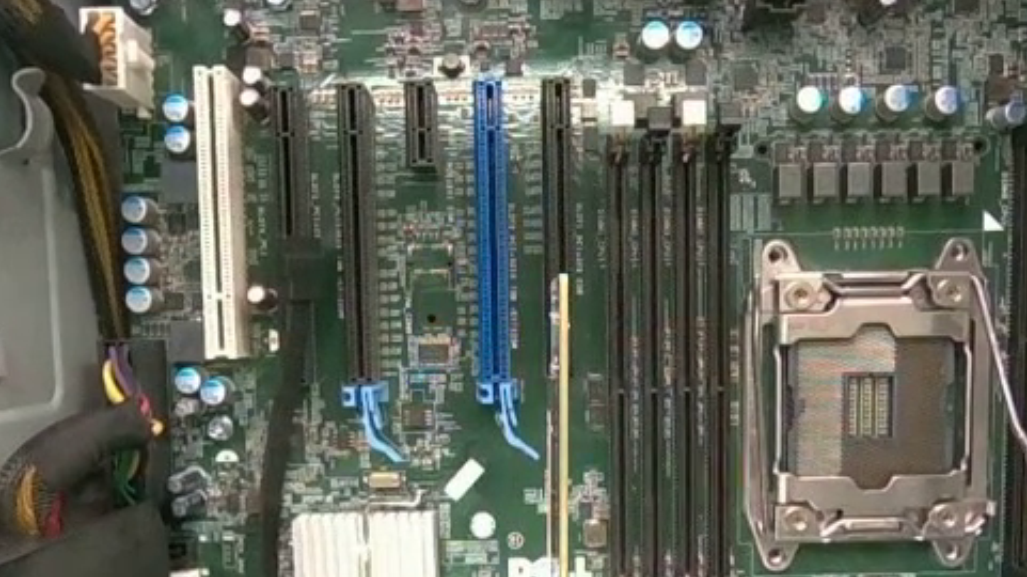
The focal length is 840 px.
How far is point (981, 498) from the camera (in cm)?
26.1
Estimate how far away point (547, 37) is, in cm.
25.6
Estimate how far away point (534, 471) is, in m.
0.266
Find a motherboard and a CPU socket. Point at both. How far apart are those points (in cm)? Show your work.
Motherboard: pixel (729, 342), depth ≈ 26.0 cm
CPU socket: pixel (865, 362), depth ≈ 25.9 cm
Offset in the image plane ≈ 4.3 cm
Depth offset = 26.0 − 25.9 = 0.1 cm
Straight-line distance = √(offset in the image plane² + depth offset²) = √(4.3² + 0.1²) = 4.3 cm
